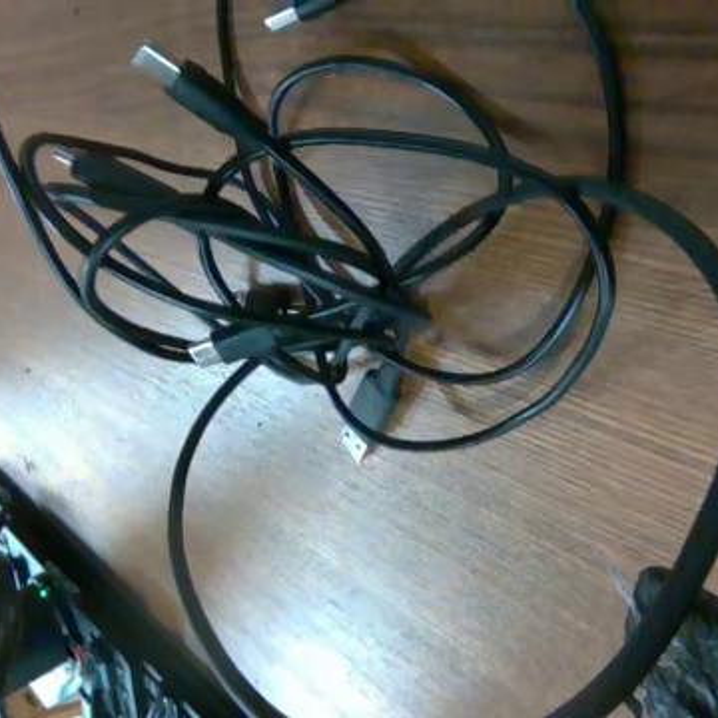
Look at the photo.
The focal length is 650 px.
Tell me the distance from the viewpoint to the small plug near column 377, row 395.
21.4 cm.

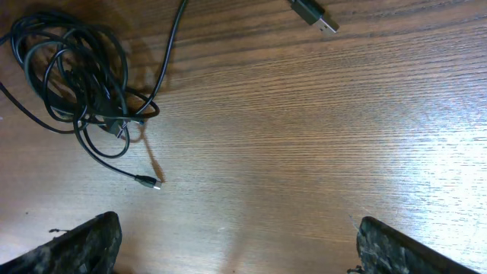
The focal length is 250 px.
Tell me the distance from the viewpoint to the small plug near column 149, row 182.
27.2 cm.

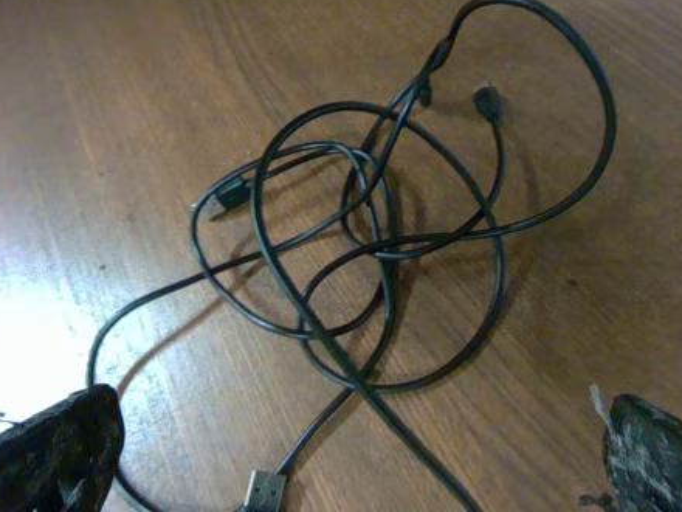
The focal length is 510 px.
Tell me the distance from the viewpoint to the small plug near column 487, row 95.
26.5 cm.

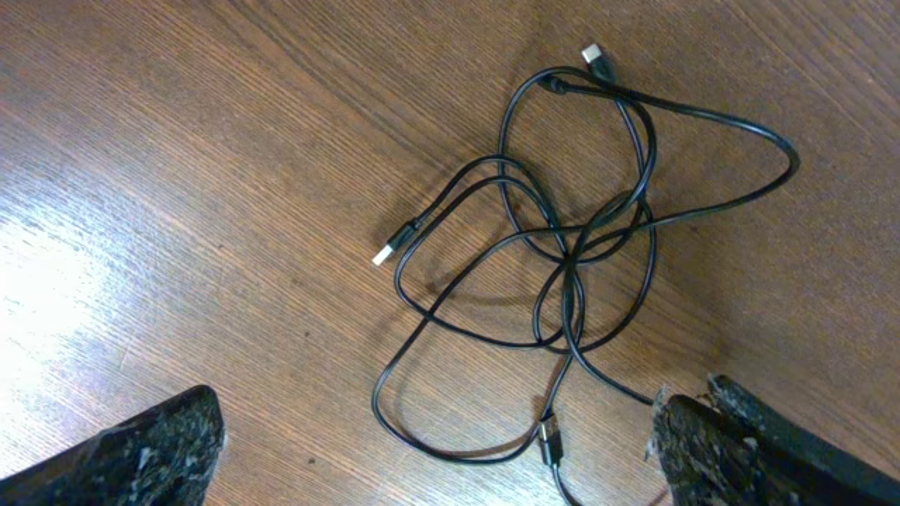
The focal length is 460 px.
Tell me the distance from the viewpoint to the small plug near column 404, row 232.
25.2 cm.

